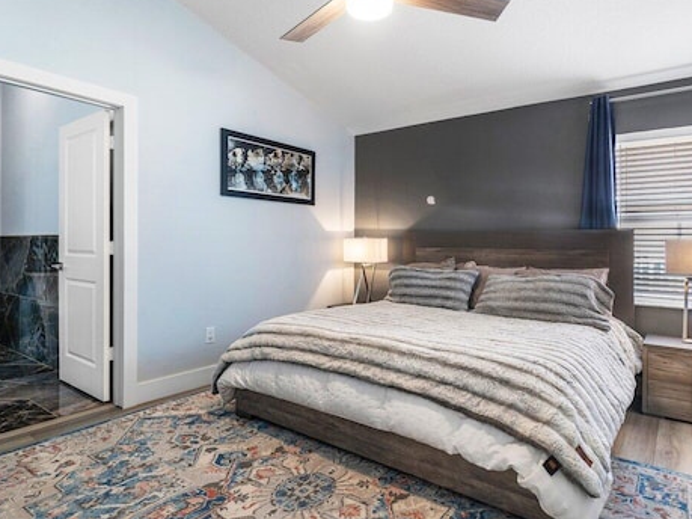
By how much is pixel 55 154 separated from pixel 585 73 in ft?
15.8

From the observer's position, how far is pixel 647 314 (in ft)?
10.7

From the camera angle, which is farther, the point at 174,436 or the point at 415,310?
the point at 415,310

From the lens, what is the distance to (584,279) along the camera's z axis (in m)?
2.89

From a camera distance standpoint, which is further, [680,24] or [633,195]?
[633,195]

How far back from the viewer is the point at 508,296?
10.1 ft

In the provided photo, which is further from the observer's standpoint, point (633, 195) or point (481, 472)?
point (633, 195)

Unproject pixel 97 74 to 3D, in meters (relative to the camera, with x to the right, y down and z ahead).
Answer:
(-1.64, -1.23, 3.00)

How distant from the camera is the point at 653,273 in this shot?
3276 millimetres

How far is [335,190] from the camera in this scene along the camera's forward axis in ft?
16.0

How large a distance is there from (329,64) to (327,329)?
2.43 metres

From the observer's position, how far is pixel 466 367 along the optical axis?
1905 millimetres

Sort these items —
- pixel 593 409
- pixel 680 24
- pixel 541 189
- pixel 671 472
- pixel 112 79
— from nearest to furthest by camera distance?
pixel 593 409, pixel 671 472, pixel 680 24, pixel 112 79, pixel 541 189

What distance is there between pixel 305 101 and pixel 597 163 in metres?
2.76

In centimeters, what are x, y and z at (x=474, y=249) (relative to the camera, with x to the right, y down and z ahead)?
(118, -9, 399)

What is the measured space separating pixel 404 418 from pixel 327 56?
296 centimetres

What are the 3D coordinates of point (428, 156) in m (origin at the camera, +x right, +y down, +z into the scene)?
(0.85, -1.05, 4.43)

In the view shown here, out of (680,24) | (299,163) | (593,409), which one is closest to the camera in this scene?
(593,409)

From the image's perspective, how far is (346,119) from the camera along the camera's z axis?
4.83 m

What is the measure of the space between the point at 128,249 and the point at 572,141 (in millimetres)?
3514

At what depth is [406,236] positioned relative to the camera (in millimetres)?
4574

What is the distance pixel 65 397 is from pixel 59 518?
178 cm

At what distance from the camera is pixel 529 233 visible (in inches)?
147
